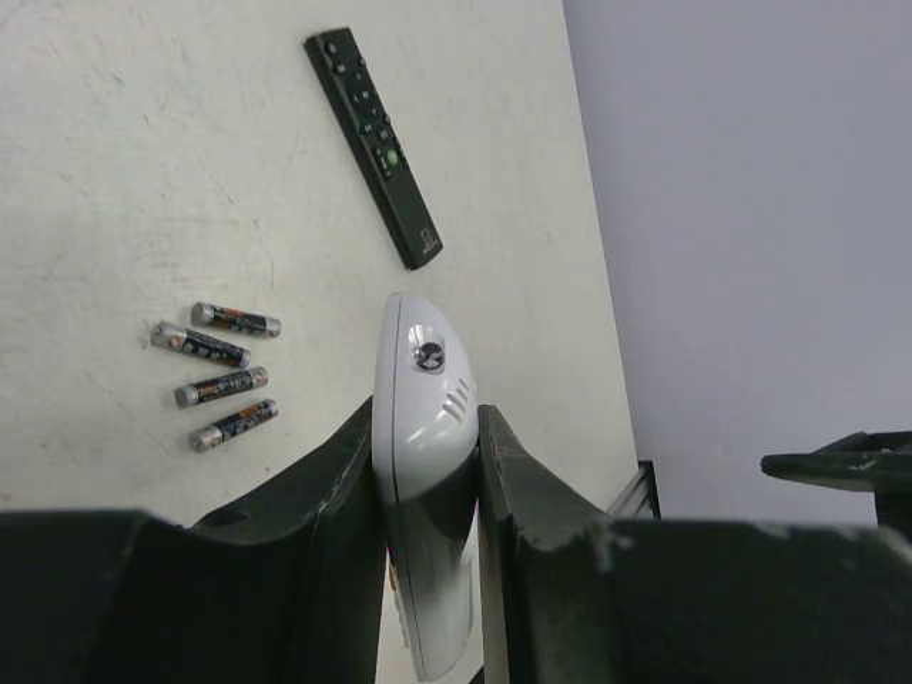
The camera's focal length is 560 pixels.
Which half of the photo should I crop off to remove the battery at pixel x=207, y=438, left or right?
left
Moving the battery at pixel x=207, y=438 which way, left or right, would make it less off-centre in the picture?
right
